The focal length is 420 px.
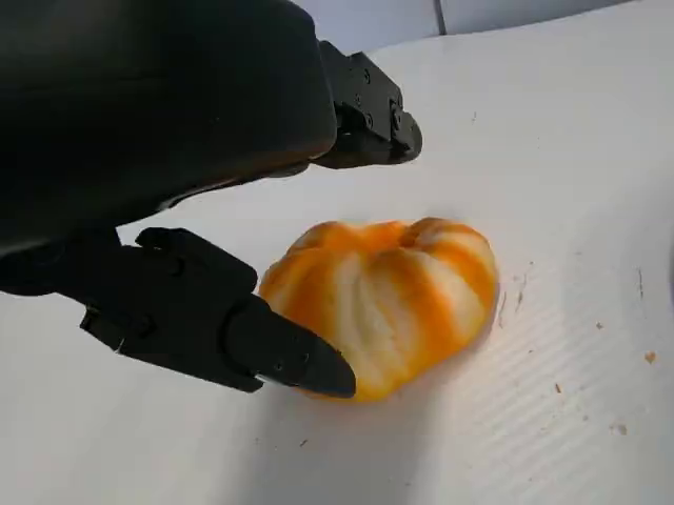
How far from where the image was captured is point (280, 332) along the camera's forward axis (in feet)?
0.36

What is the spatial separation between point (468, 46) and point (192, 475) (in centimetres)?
39.3

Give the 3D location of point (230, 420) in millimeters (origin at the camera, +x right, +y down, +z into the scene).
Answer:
(-53, 79, 195)

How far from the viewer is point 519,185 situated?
0.23 m

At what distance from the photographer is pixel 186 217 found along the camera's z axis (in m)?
0.35

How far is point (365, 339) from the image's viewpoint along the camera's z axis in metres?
0.15

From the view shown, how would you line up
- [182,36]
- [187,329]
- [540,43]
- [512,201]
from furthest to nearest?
[540,43]
[512,201]
[187,329]
[182,36]

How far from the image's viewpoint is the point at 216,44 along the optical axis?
0.07m

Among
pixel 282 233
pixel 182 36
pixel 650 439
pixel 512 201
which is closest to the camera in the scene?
pixel 182 36

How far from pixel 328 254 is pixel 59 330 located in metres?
0.25

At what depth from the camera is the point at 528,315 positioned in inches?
6.96

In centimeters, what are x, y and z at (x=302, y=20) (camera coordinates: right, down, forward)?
(-0.8, -4.5, 7.9)

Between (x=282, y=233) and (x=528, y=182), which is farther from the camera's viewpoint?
(x=282, y=233)

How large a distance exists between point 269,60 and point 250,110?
0.036 feet

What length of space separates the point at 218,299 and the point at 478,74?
0.32m

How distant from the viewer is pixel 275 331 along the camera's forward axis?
0.352 feet

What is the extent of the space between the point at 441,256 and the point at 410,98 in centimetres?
22.8

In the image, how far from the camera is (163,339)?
0.09 m

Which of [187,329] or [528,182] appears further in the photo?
[528,182]

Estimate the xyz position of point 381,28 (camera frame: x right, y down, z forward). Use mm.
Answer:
(41, -240, 437)

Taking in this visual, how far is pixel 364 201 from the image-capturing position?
10.88 inches

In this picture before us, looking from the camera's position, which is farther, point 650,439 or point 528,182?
point 528,182

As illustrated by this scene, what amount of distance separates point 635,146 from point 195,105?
244mm
